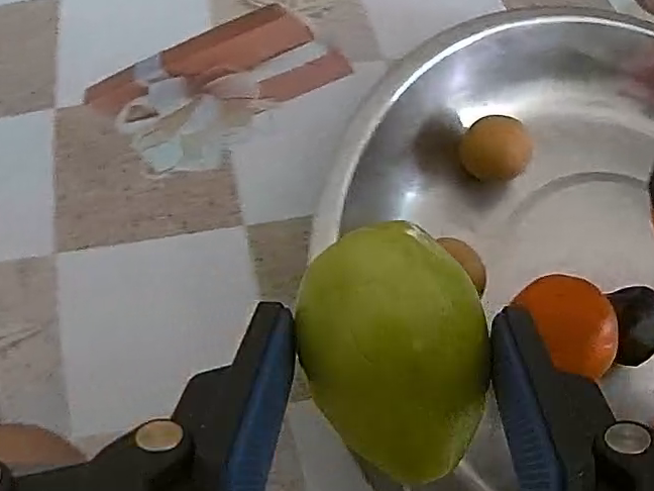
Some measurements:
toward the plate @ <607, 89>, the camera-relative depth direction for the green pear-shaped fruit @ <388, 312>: farther
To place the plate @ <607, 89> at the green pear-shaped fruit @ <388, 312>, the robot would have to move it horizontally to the left in the image.
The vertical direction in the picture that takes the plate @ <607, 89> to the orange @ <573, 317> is down.
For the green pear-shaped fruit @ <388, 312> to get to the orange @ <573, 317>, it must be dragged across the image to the right.
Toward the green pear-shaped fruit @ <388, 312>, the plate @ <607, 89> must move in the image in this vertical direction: down.
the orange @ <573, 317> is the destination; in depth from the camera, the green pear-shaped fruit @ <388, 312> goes farther
